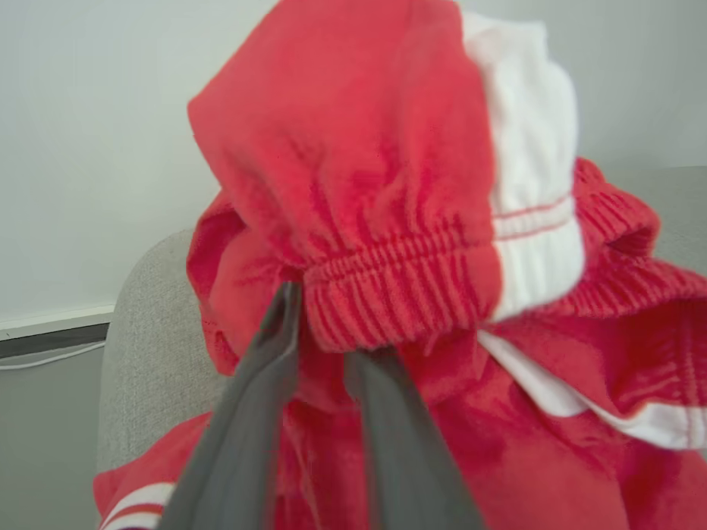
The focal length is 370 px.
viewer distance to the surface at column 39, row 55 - 286 mm
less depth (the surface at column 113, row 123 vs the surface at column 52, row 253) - the surface at column 113, row 123
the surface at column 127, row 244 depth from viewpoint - 444 mm
